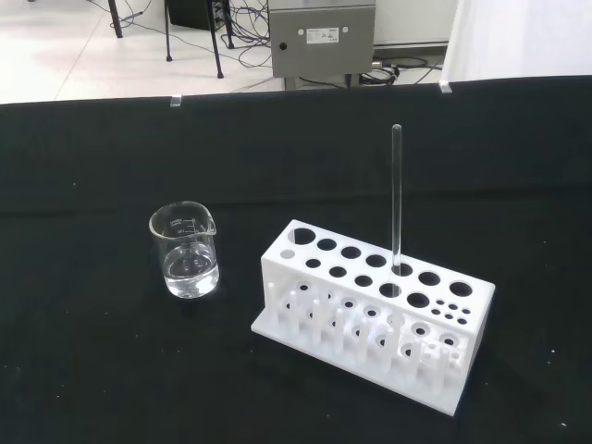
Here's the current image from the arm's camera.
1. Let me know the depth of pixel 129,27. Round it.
Approx. 330 cm
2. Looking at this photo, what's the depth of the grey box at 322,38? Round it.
Approx. 245 cm
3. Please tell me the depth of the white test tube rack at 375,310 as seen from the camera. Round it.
Approx. 55 cm
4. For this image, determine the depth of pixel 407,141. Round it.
Approx. 93 cm
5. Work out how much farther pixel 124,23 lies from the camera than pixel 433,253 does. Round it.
Approx. 262 cm
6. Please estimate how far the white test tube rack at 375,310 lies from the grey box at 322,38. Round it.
Approx. 209 cm
